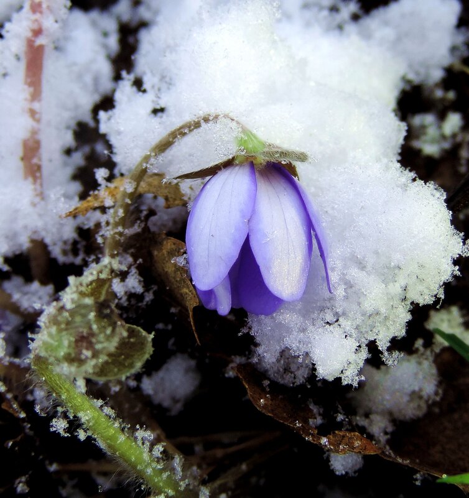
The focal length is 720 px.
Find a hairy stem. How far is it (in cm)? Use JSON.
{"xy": [107, 432], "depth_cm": 6.5}
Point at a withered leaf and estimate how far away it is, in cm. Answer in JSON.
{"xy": [299, 416], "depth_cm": 6.9}
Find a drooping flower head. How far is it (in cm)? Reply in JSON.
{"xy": [253, 233], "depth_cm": 6.2}
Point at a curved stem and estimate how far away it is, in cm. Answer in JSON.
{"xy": [139, 176], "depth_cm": 7.2}
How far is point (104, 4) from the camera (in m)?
0.093
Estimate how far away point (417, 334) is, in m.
0.080
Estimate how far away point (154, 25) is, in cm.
9.1
